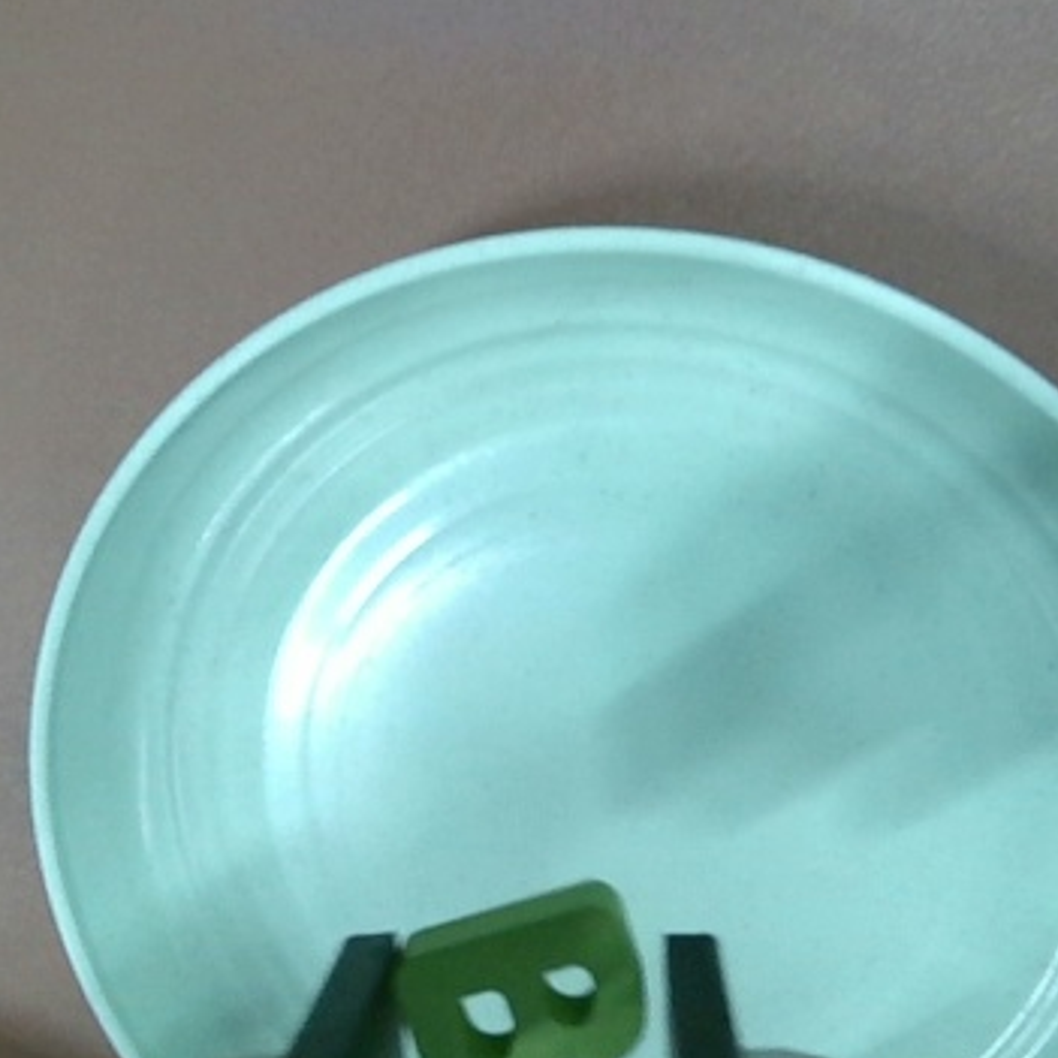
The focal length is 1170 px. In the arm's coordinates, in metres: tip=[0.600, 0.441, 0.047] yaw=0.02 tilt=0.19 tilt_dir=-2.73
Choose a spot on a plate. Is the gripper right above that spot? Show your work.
Plate: at (655, 562)
Going straight down, the gripper lands at: (530, 989)
Gap right in the image ≈ 0.011 m
Gap up in the image ≈ 0.053 m
Image right, in the arm's axes = (cos(yaw), sin(yaw)) = (cos(0.02), sin(0.02)) = (1.000, 0.020)
Image up, in the arm's axes = (-sin(yaw), cos(yaw)) = (-0.020, 1.000)
Move = gap right × image right + gap up × image up = 0.011 × (1.000, 0.020) + 0.053 × (-0.020, 1.000) = (0.010, 0.053) m
New position = tip + move = (0.600, 0.441) + (0.010, 0.053) = (0.610, 0.494) m
Length of the move = √(0.010² + 0.053²) = 0.054 m
Lined up (within 0.02 m)? 0.054 ≥ 0.02, so no
